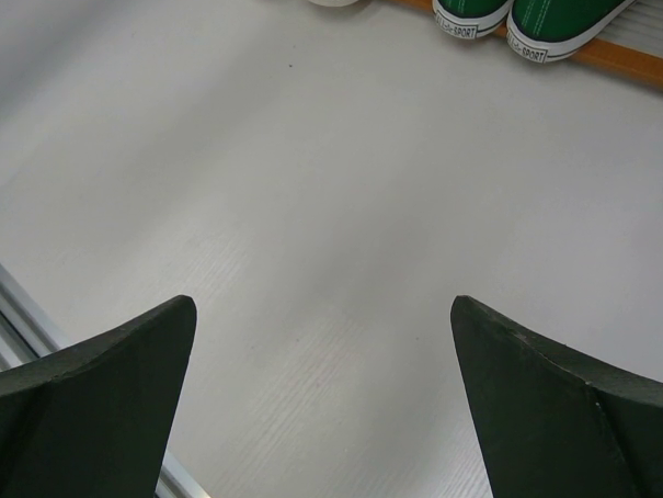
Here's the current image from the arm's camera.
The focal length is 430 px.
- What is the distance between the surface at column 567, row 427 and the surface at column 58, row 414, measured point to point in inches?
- around 3.6 in
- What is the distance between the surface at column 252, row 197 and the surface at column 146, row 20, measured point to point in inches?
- around 10.9 in
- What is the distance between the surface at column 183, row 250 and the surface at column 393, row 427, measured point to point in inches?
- around 9.1 in
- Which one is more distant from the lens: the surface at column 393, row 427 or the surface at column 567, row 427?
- the surface at column 393, row 427
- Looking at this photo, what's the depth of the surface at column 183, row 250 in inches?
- around 15.2 in
